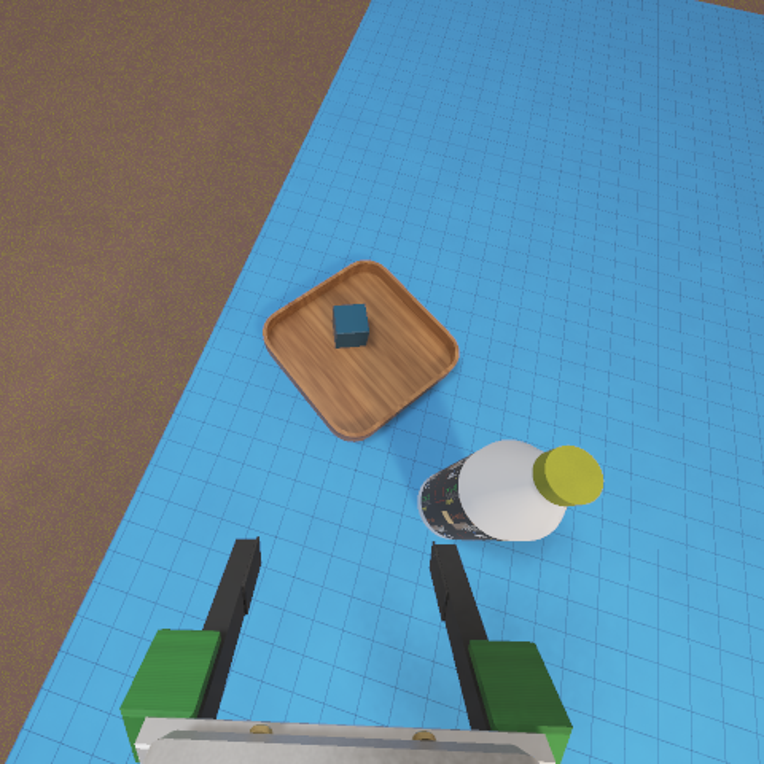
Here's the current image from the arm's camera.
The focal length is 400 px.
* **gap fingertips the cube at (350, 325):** 297 millimetres
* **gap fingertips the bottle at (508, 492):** 128 millimetres
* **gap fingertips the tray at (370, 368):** 303 millimetres
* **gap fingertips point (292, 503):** 249 millimetres
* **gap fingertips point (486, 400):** 332 millimetres
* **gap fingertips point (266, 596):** 254 millimetres
